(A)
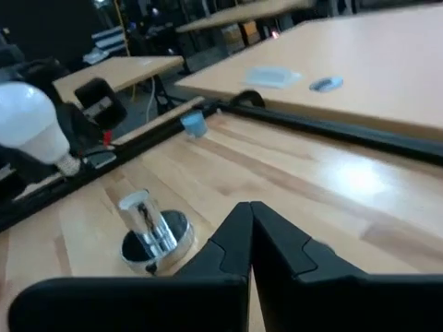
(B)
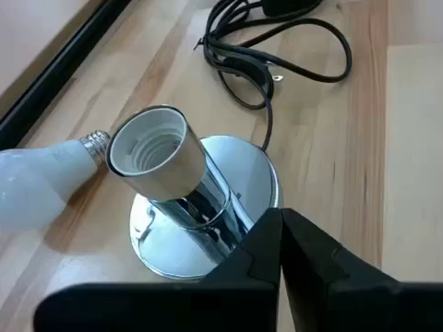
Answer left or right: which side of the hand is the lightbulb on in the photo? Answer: left
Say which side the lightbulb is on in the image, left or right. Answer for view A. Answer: left
